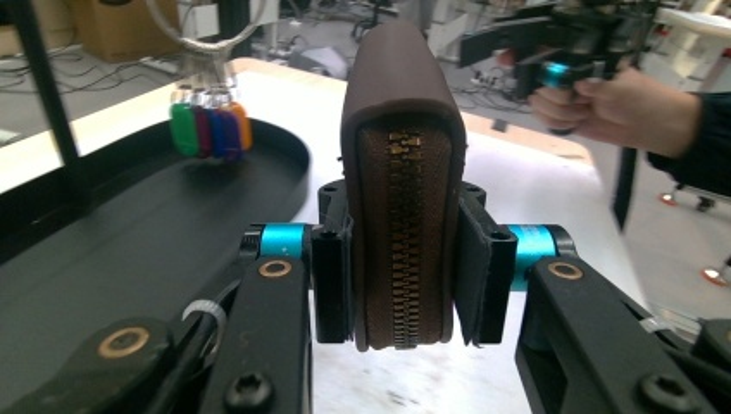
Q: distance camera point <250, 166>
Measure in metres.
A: 0.352 metres.
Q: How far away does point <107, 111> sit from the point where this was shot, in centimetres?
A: 42.0 centimetres.
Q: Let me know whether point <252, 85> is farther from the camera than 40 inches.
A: No.
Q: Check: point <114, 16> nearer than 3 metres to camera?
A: Yes.
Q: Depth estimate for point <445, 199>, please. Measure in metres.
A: 0.084 metres.
